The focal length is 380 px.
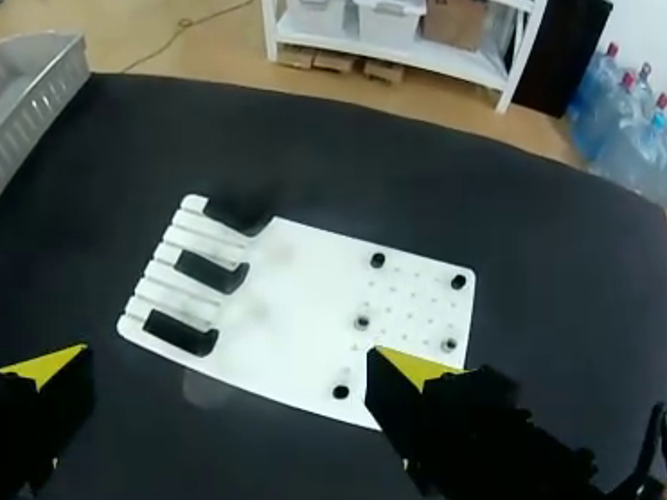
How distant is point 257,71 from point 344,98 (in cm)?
44.2

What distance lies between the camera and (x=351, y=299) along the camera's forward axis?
328 millimetres

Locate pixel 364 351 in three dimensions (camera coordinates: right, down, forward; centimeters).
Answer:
(2.7, 8.3, 30.7)

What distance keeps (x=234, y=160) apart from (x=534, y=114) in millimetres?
1773

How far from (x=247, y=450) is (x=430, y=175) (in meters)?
0.326

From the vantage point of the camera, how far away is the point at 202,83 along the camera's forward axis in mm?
454

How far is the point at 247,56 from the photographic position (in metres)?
1.676

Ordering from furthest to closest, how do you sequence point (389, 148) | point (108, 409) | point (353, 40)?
1. point (353, 40)
2. point (389, 148)
3. point (108, 409)

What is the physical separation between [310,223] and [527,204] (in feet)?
0.847

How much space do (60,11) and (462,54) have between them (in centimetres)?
291.4

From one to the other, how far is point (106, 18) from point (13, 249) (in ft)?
8.112

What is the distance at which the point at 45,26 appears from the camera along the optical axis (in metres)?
1.868

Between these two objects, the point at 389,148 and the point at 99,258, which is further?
the point at 389,148

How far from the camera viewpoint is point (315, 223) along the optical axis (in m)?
0.366

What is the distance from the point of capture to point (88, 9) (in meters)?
1.953

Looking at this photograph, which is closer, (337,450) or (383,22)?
(337,450)

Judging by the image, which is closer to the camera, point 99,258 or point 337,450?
point 337,450

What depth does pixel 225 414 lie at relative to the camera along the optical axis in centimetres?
27.7

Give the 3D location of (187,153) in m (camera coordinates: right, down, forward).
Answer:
(-0.161, -0.108, 0.394)

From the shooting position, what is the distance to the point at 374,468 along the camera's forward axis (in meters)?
0.270

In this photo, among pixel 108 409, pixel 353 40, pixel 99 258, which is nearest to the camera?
pixel 108 409

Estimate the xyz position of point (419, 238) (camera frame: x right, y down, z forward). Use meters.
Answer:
(0.086, -0.010, 0.369)

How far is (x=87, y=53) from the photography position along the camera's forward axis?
1675mm
